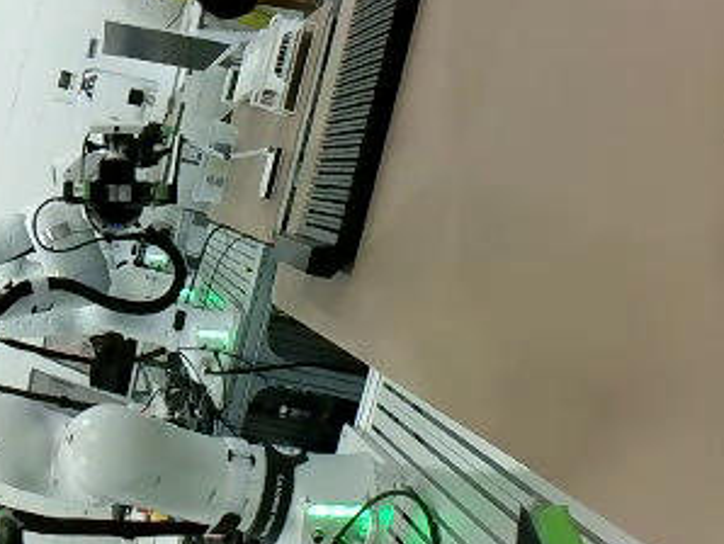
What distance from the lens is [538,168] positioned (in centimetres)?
59.3

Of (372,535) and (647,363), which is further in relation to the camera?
(372,535)

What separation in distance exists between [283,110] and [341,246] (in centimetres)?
133.2

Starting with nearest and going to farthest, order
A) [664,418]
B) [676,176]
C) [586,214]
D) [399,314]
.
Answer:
1. [664,418]
2. [676,176]
3. [586,214]
4. [399,314]

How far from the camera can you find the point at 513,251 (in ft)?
1.96

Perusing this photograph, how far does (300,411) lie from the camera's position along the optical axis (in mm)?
2438

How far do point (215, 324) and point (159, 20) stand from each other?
351.5 centimetres

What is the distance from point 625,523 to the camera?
1.360 feet

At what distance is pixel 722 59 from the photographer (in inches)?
16.52

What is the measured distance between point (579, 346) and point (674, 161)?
119 millimetres

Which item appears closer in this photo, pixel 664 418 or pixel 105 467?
pixel 664 418

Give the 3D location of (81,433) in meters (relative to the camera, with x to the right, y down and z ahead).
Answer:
(-0.317, 0.185, 0.949)

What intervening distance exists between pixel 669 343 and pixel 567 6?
283 millimetres

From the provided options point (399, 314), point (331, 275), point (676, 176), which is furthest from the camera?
point (331, 275)

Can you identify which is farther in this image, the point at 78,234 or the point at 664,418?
the point at 78,234

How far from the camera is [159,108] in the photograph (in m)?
4.67

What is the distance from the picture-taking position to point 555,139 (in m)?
0.58

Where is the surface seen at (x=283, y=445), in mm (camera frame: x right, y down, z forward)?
(-222, 501, 2481)

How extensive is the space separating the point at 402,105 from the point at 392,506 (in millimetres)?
468

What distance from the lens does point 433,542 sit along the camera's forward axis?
2.960 ft

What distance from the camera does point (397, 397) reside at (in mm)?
1116

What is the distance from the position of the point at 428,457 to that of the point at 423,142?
374mm

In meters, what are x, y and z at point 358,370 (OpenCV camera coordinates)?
(-0.007, 0.253, 2.246)
